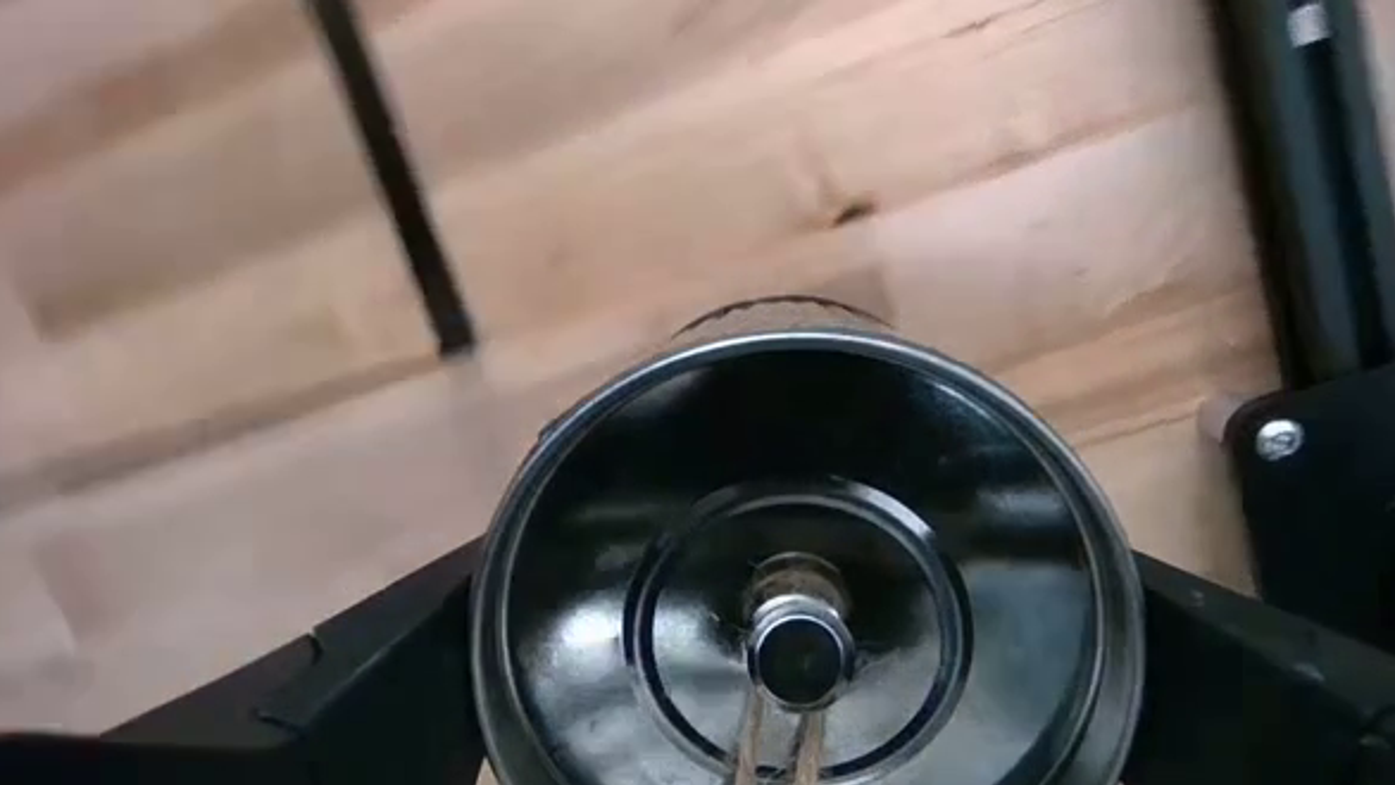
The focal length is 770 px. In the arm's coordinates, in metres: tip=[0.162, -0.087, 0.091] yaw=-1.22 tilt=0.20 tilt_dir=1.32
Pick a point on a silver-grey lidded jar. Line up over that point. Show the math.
Silver-grey lidded jar: at (798, 593)
Spot straight below the gripper: (796, 561)
Error right in the image ≈ 0.002 m
Error up in the image ≈ 0.008 m, after correcting for the viewing angle (in raw pixels, the point is below the landing spot)
Image right, in the arm's axes = (cos(yaw), sin(yaw)) = (cos(-1.22), sin(-1.22)) = (0.344, -0.939)
Image up, in the arm's axes = (-sin(yaw), cos(yaw)) = (0.939, 0.344)
Move = error right × image right + error up × image up = 0.002 × (0.344, -0.939) + 0.008 × (0.939, 0.344) = (0.008, 0.001) m
Target = tip + move = (0.162, -0.087) + (0.008, 0.001) = (0.170, -0.086) m
Length of the move = √(0.008² + 0.001²) = 0.008 m
Already lined up (within 0.02 m)? 0.008 < 0.02, so yes
